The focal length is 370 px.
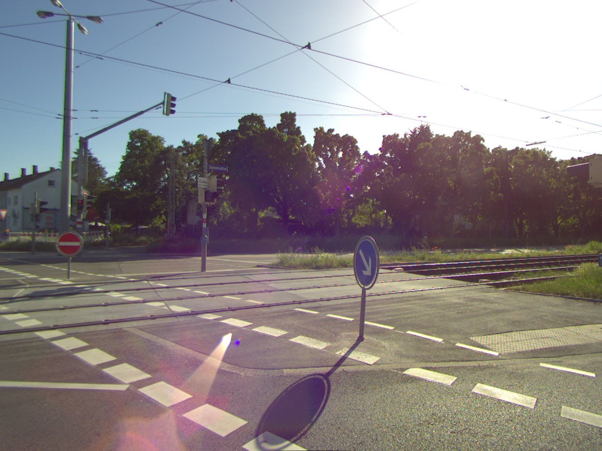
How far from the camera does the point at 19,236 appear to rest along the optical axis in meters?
29.9

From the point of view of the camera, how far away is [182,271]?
11363mm

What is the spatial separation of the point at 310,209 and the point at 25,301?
141 ft

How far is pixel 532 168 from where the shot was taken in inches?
1882

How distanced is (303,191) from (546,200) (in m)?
33.0

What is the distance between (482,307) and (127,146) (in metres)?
71.9

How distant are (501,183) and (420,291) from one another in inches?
1890

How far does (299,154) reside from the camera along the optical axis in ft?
106

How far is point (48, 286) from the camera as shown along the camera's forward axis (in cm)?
858

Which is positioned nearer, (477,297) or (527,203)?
(477,297)

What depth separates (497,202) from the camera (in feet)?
160

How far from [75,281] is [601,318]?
1148 centimetres

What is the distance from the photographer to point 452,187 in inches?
1552

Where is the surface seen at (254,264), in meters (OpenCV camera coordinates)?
(-1.76, 1.42, 14.13)

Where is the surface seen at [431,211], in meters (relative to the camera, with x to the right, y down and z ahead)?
(19.86, -1.98, 55.68)

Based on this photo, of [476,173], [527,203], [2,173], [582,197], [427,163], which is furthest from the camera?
[2,173]

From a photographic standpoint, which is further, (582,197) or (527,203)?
(582,197)

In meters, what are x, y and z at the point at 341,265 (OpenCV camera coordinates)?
(1.50, 1.41, 13.37)

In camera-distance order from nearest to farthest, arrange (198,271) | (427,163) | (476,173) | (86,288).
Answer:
(86,288)
(198,271)
(476,173)
(427,163)

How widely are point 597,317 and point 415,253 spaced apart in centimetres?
1096

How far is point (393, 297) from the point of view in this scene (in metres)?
7.40

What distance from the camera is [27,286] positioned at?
8648mm

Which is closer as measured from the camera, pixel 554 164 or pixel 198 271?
pixel 198 271
